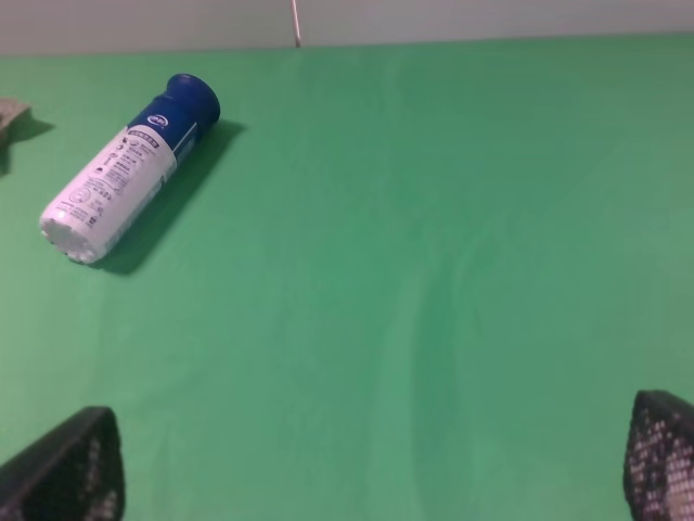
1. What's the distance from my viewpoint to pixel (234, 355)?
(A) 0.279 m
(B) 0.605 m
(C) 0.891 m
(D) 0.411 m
D
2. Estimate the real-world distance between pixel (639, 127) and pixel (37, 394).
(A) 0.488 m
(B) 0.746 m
A
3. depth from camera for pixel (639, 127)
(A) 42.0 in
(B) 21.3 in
B
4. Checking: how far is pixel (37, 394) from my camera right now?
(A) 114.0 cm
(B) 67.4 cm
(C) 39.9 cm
C
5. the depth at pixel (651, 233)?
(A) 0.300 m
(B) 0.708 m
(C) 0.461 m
C
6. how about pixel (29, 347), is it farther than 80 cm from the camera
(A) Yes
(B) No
B
